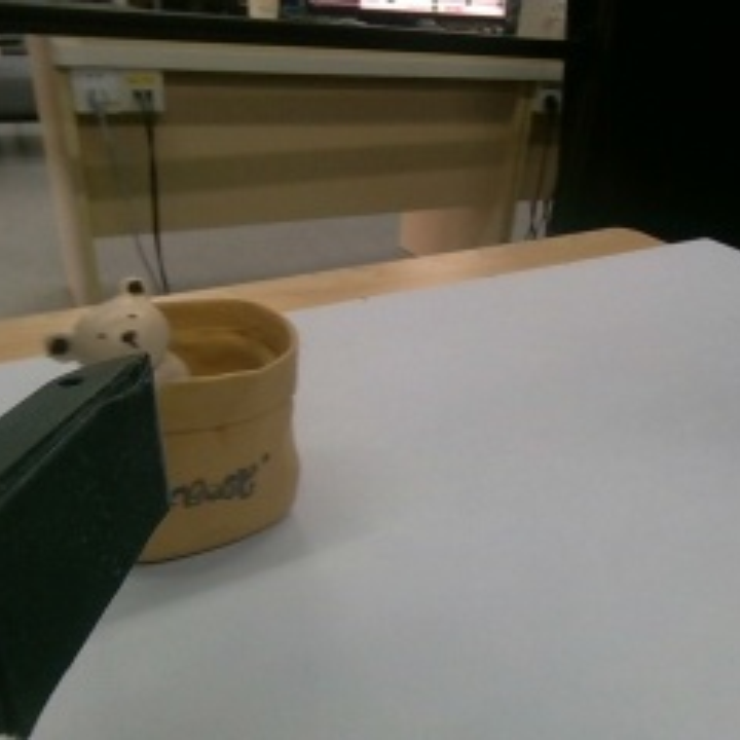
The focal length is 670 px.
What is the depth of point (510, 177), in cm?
201.4
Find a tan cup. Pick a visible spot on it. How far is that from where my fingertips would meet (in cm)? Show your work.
Where the fingertips would meet: at (485, 381), depth ≈ 11.2 cm
Tan cup: at (226, 408), depth ≈ 22.9 cm
Forward = object depth - fingertip depth = 22.9 - 11.2 = 11.7 cm
Right of the fingertips ≈ -7.8 cm
Down from the fingertips ≈ 1.1 cm
Total distance = √(forward² + right² + down²) = √(11.7² + (-7.8)² + 1.1²) = 14.1 cm
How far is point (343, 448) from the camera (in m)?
0.326
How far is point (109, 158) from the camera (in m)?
1.445
